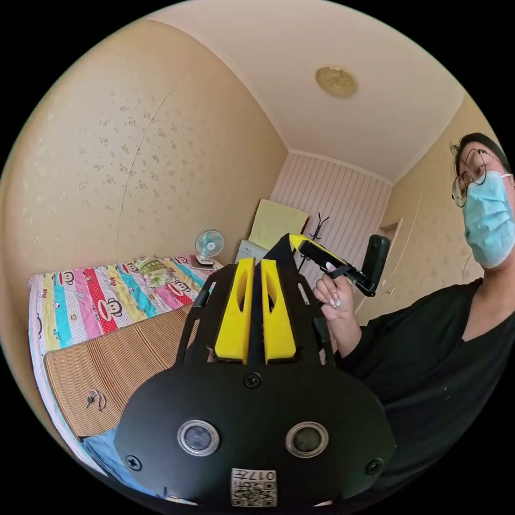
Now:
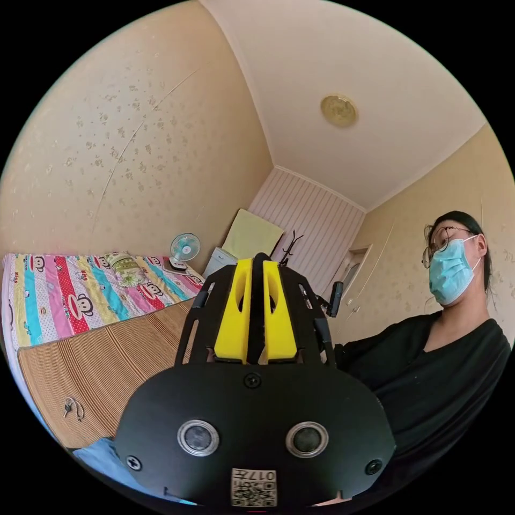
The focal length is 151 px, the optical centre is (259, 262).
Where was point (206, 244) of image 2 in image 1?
[232, 238]
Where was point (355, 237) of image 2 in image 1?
[384, 213]
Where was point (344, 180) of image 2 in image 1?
[362, 153]
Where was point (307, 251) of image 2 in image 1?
[335, 233]
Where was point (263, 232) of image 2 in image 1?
[287, 219]
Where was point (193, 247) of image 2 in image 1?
[217, 242]
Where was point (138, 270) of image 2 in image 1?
[165, 270]
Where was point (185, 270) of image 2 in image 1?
[212, 265]
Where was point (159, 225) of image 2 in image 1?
[181, 226]
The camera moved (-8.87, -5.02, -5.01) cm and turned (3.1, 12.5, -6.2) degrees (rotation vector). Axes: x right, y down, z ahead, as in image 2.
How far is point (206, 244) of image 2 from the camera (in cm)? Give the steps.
Match in image 1: (232, 238)
Lens distortion: small
Without the rotation = (232, 238) rotated by (-3.1, -12.5, 6.2) degrees = (199, 240)
Parallax in x = 199 − 206 = -7 px, too small to triangulate
Estimated depth ≈ 306.4 cm
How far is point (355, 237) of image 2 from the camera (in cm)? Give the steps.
Match in image 1: (384, 213)
Lens distortion: too large to triangulate
Estimated depth ≈ 317.8 cm
